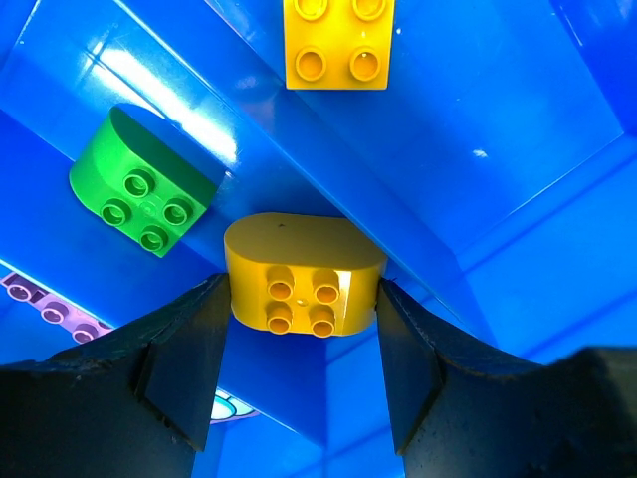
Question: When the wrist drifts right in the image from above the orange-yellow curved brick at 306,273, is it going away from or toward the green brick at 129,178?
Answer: away from

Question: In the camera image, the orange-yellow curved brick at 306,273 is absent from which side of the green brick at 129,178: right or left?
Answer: left

